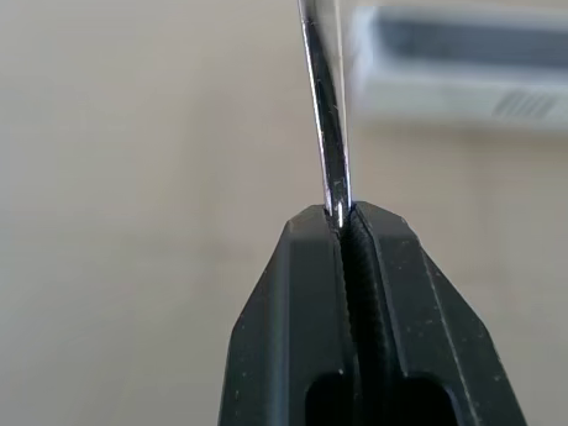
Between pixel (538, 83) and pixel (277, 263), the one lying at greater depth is pixel (538, 83).
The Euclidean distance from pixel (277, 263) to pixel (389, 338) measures 2.0 centimeters.
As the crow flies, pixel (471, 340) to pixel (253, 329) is 2.8 centimeters.
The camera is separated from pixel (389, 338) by 6.1 centimeters.
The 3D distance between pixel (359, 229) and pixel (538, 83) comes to 22.6 centimeters.
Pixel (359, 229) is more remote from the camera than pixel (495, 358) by 2.0 centimeters.
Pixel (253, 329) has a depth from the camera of 6.5 centimeters.
